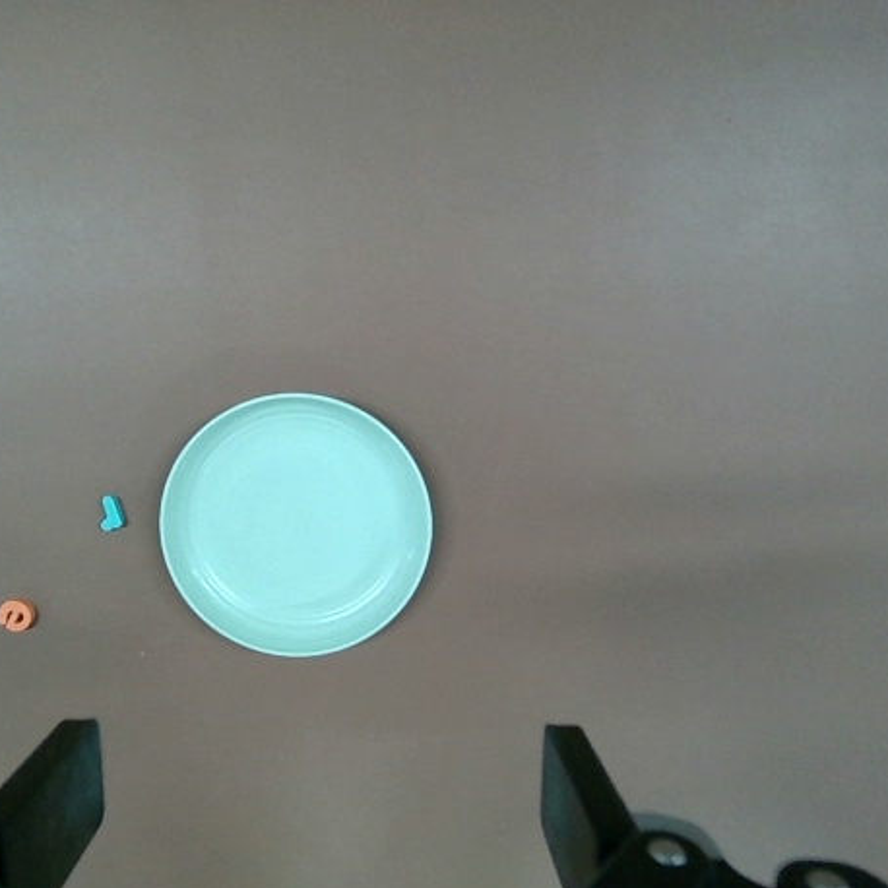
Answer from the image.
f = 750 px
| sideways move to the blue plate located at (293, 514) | 0.05 m to the left |
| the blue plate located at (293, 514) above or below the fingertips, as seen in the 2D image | above |
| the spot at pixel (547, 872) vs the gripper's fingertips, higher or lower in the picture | lower |
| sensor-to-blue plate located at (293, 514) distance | 0.57 m |
